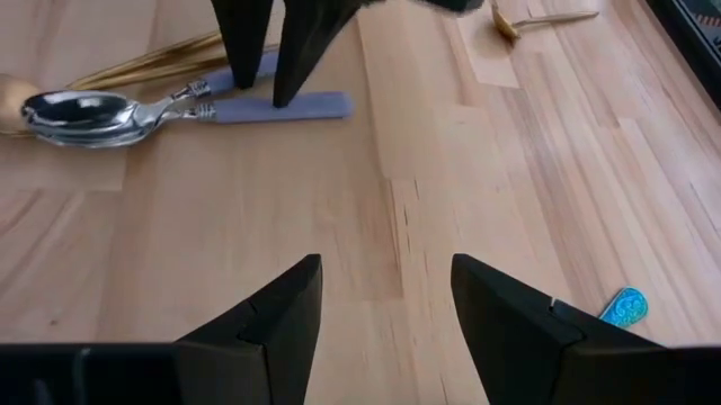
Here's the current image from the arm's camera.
range to point (69, 210) (centimetres): 16.7
depth reading for point (474, 309) (centimetres): 9.0
estimated depth of point (419, 250) (centimetres): 20.7
range to point (717, 140) (centimetres): 34.6
measured depth of point (39, 119) (centimetres): 16.2
estimated depth of point (352, 245) (centimetres): 19.7
distance camera to point (506, 21) (centimetres): 31.2
real distance point (39, 119) to point (506, 21) (centimetres): 33.3
